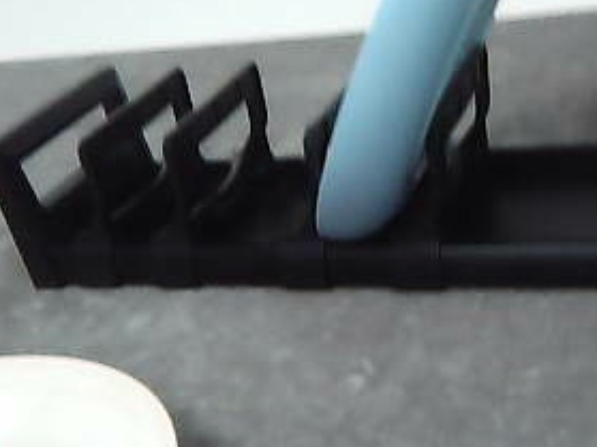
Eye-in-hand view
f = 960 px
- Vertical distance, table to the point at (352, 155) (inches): 3.0
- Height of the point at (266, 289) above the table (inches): 0.0
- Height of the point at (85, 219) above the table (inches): 0.9
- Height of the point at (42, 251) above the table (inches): 0.8
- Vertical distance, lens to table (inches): 8.8
